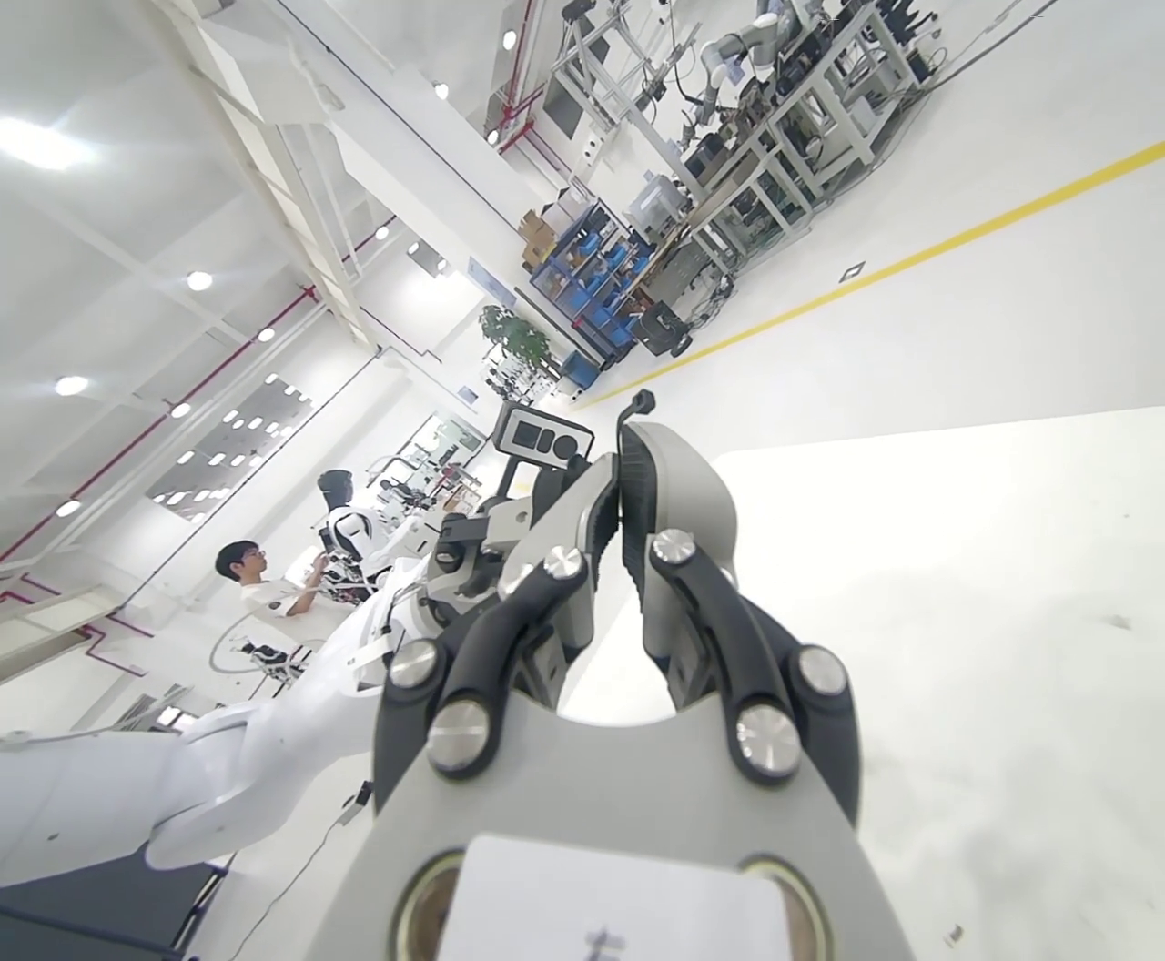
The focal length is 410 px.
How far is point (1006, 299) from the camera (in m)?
1.343
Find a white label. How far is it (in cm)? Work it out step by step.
Pixel: (528, 899)
Edges: (454, 898), (782, 898)
Size in the image = 782 - 454 = 328 px
Actual size ≈ 3.6 cm
Depth = focal length · actual size / size in the image = 410 · 3.6 / 328 = 4.5 cm
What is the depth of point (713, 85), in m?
2.848
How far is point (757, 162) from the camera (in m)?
3.228
